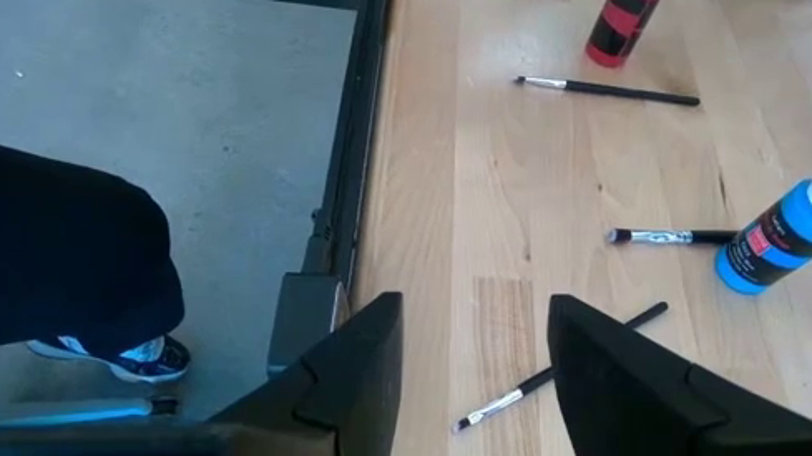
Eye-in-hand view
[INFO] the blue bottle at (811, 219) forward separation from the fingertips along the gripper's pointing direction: 6 in.
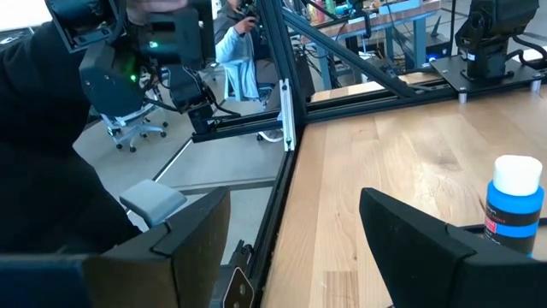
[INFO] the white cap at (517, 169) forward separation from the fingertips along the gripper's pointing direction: 4 in.
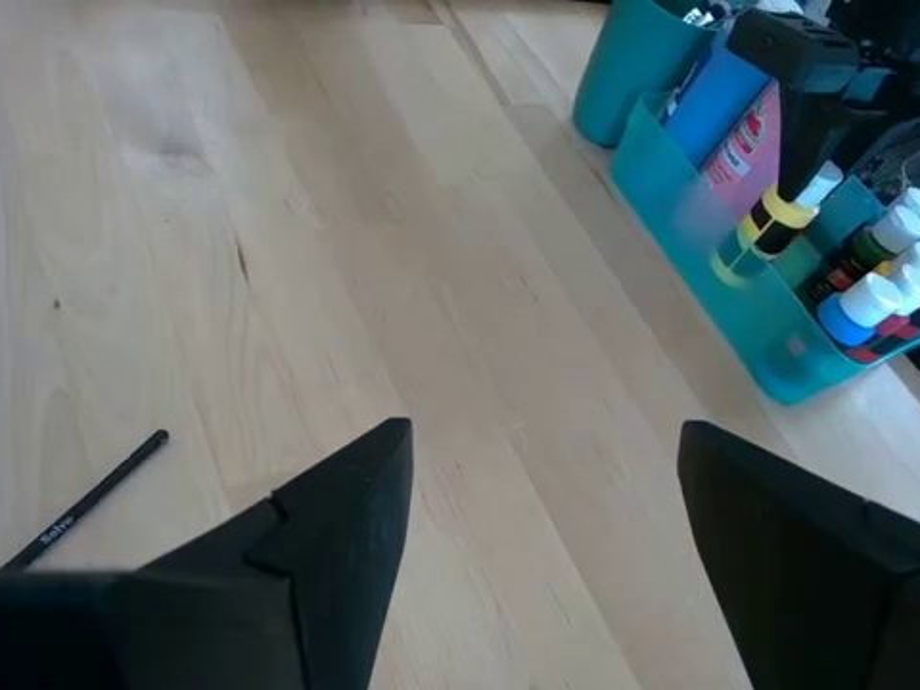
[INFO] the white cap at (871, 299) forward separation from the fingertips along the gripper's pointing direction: 10 in.
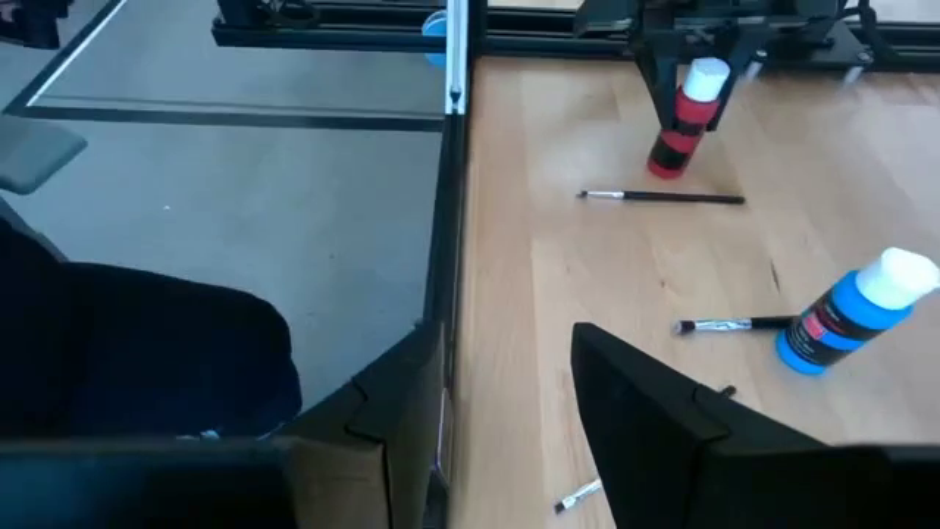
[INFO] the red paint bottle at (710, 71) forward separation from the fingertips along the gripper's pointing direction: 11 in.
